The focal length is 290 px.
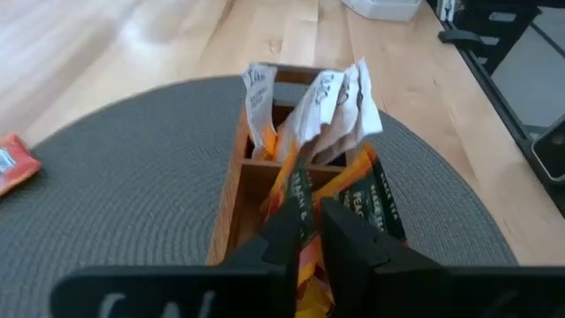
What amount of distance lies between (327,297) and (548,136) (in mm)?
256

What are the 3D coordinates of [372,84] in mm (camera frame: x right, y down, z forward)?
(100, -87, 322)

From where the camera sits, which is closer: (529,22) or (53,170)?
(53,170)

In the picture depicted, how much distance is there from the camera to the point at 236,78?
308mm

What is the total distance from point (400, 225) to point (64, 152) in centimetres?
25.3

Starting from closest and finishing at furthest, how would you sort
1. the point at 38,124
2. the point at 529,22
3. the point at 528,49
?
the point at 38,124 < the point at 529,22 < the point at 528,49

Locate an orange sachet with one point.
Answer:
(303, 208)

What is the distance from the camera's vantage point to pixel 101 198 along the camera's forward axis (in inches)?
8.02

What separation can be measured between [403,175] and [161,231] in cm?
19.1

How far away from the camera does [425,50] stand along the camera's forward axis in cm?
38.3

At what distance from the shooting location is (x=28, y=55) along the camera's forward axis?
31.4cm

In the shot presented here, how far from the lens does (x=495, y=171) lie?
0.248 metres

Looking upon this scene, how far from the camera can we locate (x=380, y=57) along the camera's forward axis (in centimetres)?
36.2

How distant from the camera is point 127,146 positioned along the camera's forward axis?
237mm

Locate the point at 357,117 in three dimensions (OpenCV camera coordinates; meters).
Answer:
(0.041, -0.025, 0.163)

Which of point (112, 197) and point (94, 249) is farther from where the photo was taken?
point (112, 197)

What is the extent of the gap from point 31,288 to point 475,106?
40.6 centimetres

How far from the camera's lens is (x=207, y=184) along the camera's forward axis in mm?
218
